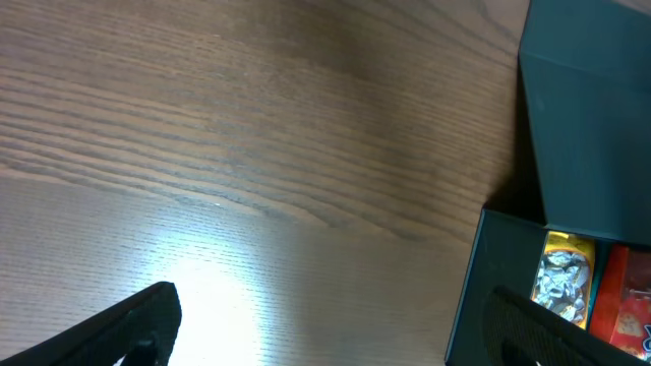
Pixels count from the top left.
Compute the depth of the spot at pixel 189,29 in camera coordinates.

26.9 cm.

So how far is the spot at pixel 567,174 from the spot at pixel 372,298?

21.5 cm.

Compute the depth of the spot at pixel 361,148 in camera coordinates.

31.4 cm.

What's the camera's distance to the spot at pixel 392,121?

31.7 cm.

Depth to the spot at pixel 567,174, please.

29.4 cm.

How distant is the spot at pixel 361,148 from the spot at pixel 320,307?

16.1 cm.

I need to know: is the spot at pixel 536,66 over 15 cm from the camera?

Yes.

